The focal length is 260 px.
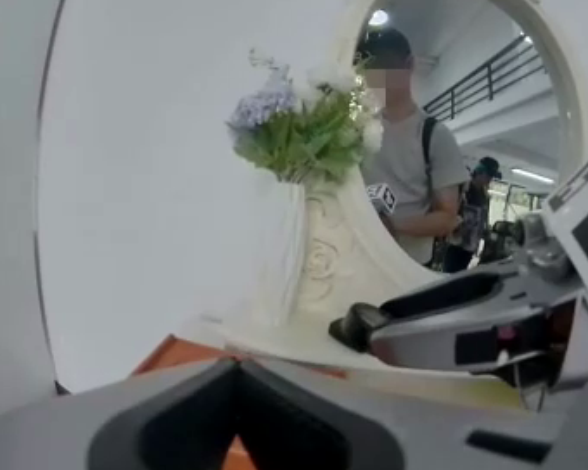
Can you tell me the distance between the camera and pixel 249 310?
0.382m

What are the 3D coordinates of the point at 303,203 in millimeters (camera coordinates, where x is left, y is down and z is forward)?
(-13, -43, 357)

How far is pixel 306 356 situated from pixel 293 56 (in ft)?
1.656

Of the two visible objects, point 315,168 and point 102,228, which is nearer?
point 315,168

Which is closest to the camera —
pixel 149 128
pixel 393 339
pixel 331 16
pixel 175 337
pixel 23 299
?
pixel 393 339

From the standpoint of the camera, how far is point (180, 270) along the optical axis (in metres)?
0.566

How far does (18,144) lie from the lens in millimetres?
524

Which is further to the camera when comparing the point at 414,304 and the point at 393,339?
the point at 414,304

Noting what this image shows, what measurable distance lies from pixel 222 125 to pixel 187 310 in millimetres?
434

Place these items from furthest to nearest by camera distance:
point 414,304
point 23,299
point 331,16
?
point 23,299
point 331,16
point 414,304

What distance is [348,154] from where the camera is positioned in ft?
1.143

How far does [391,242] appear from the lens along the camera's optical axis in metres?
0.418

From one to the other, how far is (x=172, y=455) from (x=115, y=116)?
74.5 centimetres

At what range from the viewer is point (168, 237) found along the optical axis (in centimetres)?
56.0

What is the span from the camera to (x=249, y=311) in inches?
15.03

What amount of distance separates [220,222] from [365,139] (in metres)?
0.334

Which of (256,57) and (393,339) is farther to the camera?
(256,57)

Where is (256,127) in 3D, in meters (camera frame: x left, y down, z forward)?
(0.043, -0.135, 0.309)

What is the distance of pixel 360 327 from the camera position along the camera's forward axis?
0.185m

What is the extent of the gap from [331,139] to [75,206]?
2.443ft

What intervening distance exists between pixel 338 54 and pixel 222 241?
0.414 meters

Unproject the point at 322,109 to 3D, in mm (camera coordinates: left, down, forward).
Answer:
(-39, -155, 311)

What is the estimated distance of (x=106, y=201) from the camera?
57.8cm
